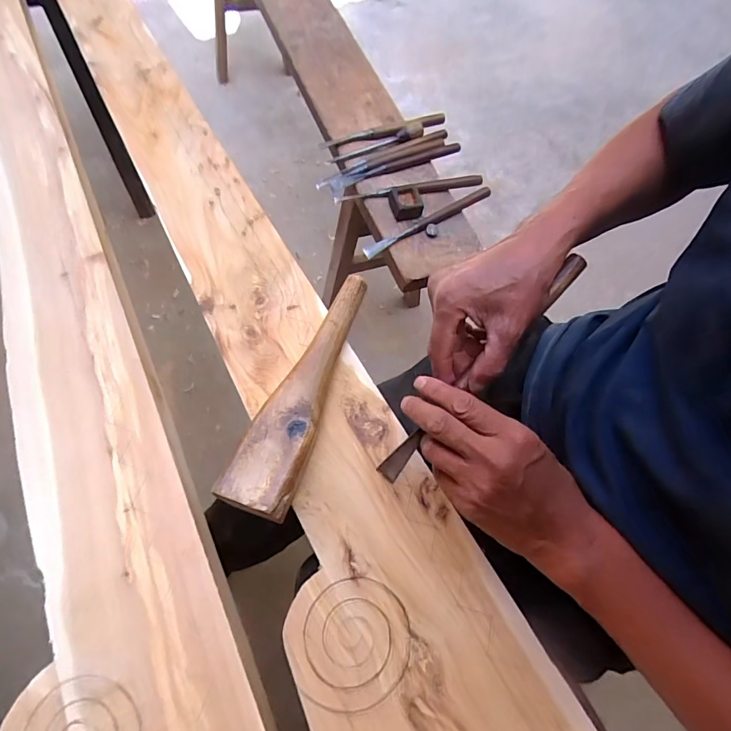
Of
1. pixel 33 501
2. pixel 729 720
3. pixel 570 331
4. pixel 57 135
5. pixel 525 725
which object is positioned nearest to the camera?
pixel 729 720

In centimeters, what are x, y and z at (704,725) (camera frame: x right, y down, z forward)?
(22.4, 23.7, 28.9)

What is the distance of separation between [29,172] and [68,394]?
328 mm

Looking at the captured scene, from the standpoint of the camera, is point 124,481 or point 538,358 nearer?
point 124,481

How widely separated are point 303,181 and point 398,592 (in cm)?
127.8

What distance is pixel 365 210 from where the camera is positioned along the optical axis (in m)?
0.732

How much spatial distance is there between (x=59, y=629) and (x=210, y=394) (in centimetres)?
75.3

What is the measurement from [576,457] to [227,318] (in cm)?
37.7

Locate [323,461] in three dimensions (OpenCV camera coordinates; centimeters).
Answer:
(-4.2, 9.4, 43.0)

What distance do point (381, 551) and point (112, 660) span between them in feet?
0.763

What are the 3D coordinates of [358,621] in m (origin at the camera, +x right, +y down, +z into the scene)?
(-0.006, 0.220, 0.376)

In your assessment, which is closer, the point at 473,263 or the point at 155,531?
the point at 473,263

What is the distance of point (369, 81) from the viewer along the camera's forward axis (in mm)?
905

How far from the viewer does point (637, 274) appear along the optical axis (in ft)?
4.566

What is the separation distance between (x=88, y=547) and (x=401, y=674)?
11.33 inches

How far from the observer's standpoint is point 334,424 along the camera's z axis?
1.475 ft

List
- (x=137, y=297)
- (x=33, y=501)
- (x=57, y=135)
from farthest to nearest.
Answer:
(x=137, y=297) > (x=57, y=135) > (x=33, y=501)

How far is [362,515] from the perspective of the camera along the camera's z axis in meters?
0.413

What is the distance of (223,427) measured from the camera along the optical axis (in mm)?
1031

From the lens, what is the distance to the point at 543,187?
1.570 m

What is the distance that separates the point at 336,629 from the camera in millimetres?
372

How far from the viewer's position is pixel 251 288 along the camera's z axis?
516 millimetres

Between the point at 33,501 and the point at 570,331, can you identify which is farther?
the point at 570,331
